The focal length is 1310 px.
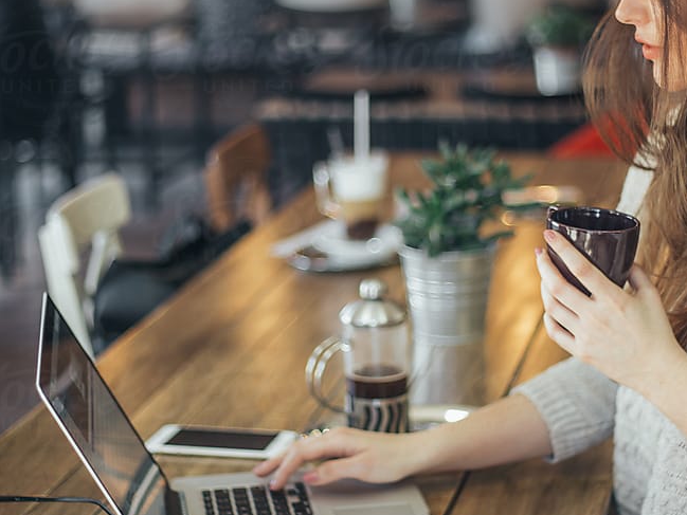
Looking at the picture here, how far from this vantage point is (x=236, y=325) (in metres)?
1.97

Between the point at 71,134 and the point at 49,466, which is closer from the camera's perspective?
the point at 49,466

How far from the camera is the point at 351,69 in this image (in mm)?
6489

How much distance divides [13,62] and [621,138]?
380cm

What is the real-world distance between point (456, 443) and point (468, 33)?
18.2 ft

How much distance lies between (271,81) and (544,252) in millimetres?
5486

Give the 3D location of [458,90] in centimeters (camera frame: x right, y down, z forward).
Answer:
(41, -60, 465)

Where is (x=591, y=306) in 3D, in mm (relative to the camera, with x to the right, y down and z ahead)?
(211, 42, 1116)

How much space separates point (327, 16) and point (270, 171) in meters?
2.38

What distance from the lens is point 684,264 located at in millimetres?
1267

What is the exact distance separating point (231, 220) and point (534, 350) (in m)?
1.36

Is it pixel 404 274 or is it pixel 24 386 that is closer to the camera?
pixel 404 274

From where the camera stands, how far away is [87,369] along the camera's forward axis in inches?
48.6

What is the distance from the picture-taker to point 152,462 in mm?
1314

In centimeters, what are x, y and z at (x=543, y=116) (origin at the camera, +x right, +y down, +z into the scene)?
(64, -45, 415)

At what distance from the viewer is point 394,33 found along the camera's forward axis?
665cm

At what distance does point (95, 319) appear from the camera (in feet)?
8.56

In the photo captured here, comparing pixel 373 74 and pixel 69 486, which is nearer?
pixel 69 486

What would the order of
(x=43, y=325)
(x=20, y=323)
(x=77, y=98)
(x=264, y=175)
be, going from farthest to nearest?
(x=77, y=98) → (x=20, y=323) → (x=264, y=175) → (x=43, y=325)

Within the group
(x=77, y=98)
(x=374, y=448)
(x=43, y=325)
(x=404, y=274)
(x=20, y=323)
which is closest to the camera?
(x=43, y=325)

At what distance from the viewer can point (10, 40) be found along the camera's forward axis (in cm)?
494

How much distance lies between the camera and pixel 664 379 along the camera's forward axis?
1.13 metres

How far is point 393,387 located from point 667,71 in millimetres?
512
